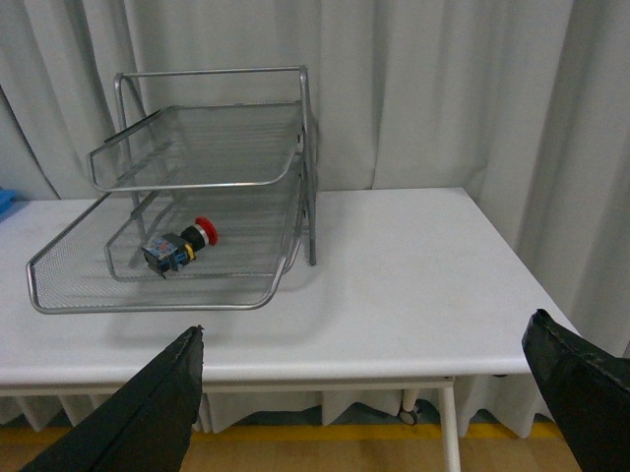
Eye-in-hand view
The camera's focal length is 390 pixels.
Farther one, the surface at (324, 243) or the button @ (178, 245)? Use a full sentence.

Comparing the button @ (178, 245) and the surface at (324, 243), the more distant object is the surface at (324, 243).

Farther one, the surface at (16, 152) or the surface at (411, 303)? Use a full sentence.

Comparing the surface at (411, 303) and the surface at (16, 152), the more distant object is the surface at (16, 152).

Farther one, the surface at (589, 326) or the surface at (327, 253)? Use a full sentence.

Comparing the surface at (327, 253) and the surface at (589, 326), the more distant object is the surface at (589, 326).

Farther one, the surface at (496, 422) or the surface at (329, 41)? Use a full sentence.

Comparing the surface at (329, 41) and the surface at (496, 422), the more distant object is the surface at (496, 422).

